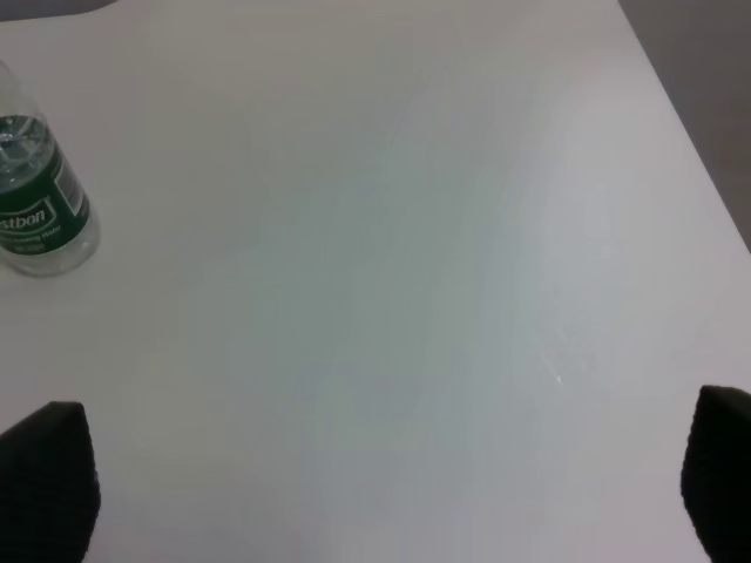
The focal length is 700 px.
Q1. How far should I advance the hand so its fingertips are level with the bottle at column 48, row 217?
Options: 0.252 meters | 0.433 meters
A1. 0.252 meters

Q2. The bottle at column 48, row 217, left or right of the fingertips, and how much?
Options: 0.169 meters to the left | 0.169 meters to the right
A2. 0.169 meters to the left

